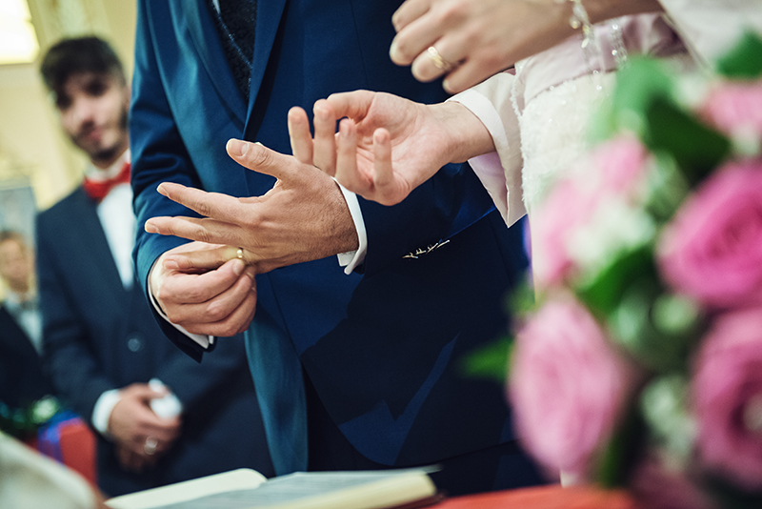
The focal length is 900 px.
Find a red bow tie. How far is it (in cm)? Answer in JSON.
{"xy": [106, 185], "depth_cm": 171.9}
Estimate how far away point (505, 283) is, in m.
0.948
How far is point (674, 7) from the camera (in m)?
0.601
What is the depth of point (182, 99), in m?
0.992
